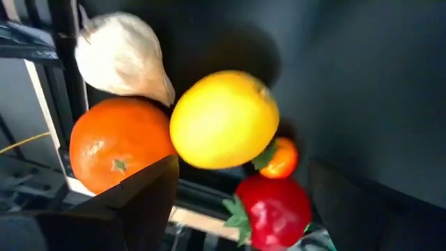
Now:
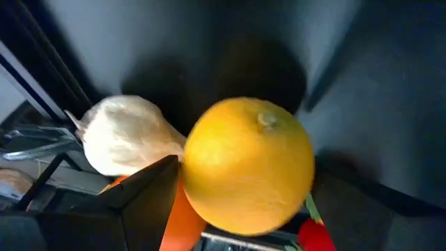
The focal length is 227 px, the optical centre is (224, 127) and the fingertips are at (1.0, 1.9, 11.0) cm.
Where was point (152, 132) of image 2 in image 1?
[153, 57]
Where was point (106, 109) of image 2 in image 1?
[119, 19]
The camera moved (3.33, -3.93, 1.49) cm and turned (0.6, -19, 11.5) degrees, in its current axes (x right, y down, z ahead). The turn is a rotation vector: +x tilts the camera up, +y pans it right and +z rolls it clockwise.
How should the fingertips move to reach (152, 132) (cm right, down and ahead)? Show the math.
Match in image 1: (153, 57)
Lens distortion: small
Corrected for the turn = (153, 57) rotated by (-0.6, 19, -11.5) degrees = (219, 71)
Disparity in x = 219 − 152 = 67 px
Pixels from centre = 219 − 224 = -5 px
Depth = (focal length × move right − pixels from centre × move ahead) ÷ disparity = (227 × 3.33 − (-5) × 1.49) ÷ 67 = (755.91 − (-7.45)) ÷ 67 = 763.36 ÷ 67 = 11.4 cm
Right of the camera = (x − centre x) × depth ÷ focal length = (152 − 224) × 11.4 ÷ 227 = -3.6 cm
Down from the camera = (y − centre y) × depth ÷ focal length = (132 − 127) × 11.4 ÷ 227 = 0.3 cm
From the fingertips = (right, down, depth) − fingertips = (-3.6, 0.3, 11.4) − (1.0, 1.9, 11.0) = (-4.6, -1.6, 0.4) cm
Between the fingers? maybe
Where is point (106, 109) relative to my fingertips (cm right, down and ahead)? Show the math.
Match in image 1: (119, 19)
Lens distortion: small
Corrected for the turn = (119, 19) rotated by (-0.6, 19, -11.5) degrees = (184, 46)
Disparity in x = 184 − 106 = 78 px
Pixels from centre = 184 − 224 = -40 px
Depth = (focal length × move right − pixels from centre × move ahead) ÷ disparity = (227 × 3.33 − (-40) × 1.49) ÷ 78 = (755.91 − (-59.6)) ÷ 78 = 815.51 ÷ 78 = 10.5 cm
Right of the camera = (x − centre x) × depth ÷ focal length = (106 − 224) × 10.5 ÷ 227 = -5.5 cm
Down from the camera = (y − centre y) × depth ÷ focal length = (109 − 127) × 10.5 ÷ 227 = -0.8 cm
From the fingertips = (right, down, depth) − fingertips = (-5.5, -0.8, 10.5) − (1.0, 1.9, 11.0) = (-6.5, -2.7, -0.5) cm
Between the fingers? no
